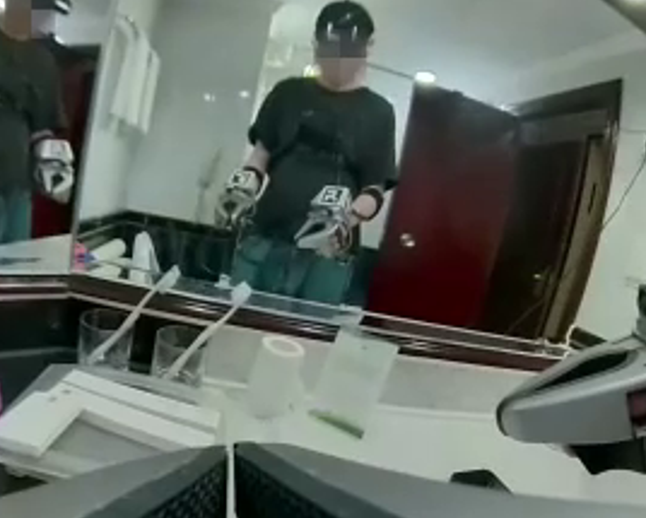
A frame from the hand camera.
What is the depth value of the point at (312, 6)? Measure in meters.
Approximately 1.680 m
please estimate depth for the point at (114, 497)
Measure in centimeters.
Approximately 5.9 cm
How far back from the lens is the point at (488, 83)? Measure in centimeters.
Approximately 207.7 cm
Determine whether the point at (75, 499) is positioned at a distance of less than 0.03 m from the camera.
No
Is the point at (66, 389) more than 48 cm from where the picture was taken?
No
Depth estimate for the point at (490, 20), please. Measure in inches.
Approximately 60.6 in
